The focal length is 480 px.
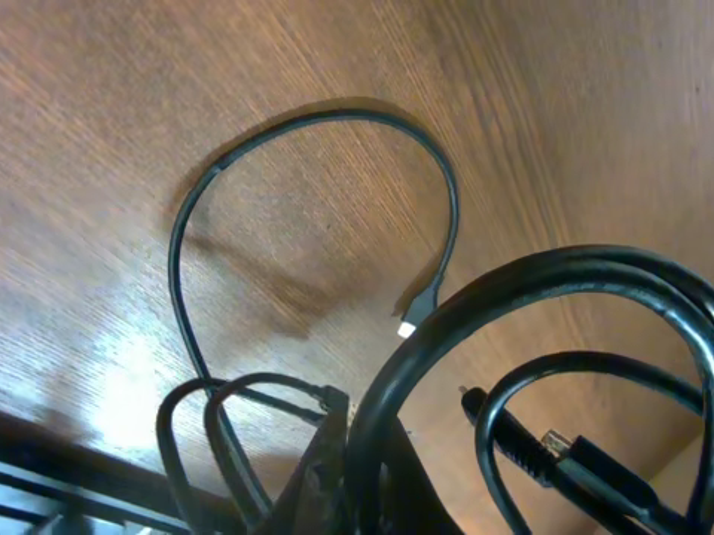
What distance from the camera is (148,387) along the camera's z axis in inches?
11.61

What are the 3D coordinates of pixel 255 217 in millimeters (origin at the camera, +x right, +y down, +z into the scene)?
(-56, -28, 271)

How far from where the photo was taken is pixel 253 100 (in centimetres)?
24.0

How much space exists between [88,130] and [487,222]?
0.828 ft

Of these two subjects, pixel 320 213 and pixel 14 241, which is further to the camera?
pixel 320 213

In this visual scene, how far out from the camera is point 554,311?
43.7 cm

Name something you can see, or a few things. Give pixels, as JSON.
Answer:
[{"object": "cable", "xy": [378, 431]}]

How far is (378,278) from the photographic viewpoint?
0.33m

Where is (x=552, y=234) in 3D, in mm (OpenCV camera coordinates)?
(158, -27, 385)

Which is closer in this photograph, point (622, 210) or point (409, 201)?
point (409, 201)

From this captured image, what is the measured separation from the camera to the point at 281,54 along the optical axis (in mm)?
235

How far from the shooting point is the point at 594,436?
2.021ft

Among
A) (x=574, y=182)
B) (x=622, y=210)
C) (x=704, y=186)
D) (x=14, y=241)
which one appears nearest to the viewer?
(x=14, y=241)

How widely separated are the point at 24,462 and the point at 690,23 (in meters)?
0.51

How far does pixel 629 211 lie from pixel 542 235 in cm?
10.1

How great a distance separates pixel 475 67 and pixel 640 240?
270mm

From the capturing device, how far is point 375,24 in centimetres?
24.7

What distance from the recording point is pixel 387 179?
29.5 centimetres
